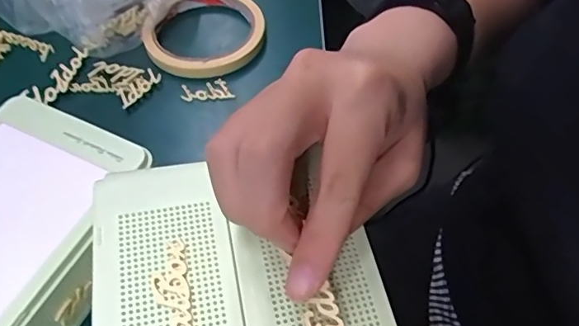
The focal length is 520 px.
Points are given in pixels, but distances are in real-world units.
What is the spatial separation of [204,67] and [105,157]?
0.407 ft

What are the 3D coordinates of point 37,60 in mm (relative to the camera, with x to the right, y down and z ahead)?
(-196, -80, 407)

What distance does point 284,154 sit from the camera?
168 mm

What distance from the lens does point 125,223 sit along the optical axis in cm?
21.0

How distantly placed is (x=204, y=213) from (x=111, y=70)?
22.3cm

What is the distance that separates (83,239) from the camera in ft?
0.86

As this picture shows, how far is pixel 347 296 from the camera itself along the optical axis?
19.5 cm

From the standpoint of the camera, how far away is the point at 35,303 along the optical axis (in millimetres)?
247

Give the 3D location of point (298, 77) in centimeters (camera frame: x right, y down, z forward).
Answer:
(0.3, -3.0, 18.6)

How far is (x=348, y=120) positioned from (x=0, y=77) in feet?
1.10

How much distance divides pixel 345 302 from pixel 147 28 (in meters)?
0.30

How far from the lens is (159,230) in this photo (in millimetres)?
209

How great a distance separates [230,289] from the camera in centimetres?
19.7

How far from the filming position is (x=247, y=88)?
394 mm

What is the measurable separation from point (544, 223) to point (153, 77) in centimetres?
28.3

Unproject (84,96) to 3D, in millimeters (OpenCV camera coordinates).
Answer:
(-152, -49, 388)

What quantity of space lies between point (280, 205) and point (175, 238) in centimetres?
5.7

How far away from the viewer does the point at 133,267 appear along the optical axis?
200mm

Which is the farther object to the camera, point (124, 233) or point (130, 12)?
point (130, 12)

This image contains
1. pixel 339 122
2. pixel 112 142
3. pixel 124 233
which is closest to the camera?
pixel 339 122

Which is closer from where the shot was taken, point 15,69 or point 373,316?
point 373,316

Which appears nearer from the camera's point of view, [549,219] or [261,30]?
[549,219]

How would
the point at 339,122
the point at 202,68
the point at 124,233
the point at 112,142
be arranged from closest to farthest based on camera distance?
the point at 339,122, the point at 124,233, the point at 112,142, the point at 202,68
